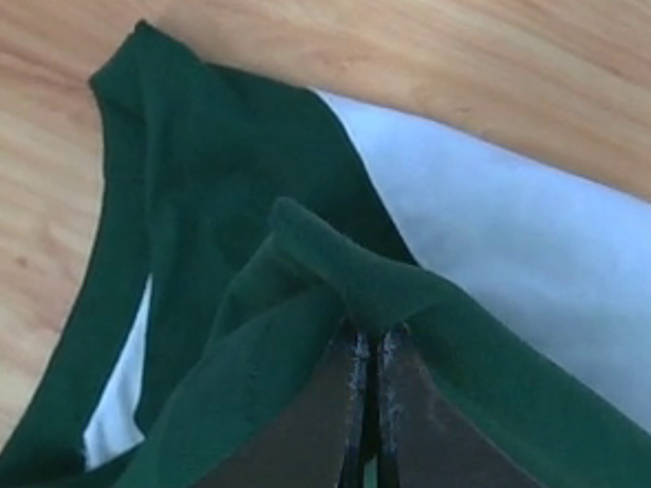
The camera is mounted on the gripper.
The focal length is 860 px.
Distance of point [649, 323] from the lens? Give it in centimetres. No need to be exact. About 32cm
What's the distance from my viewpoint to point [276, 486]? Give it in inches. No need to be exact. About 3in
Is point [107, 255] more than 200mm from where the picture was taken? Yes
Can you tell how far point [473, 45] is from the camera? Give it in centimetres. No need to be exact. About 32cm
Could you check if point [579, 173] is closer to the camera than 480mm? Yes
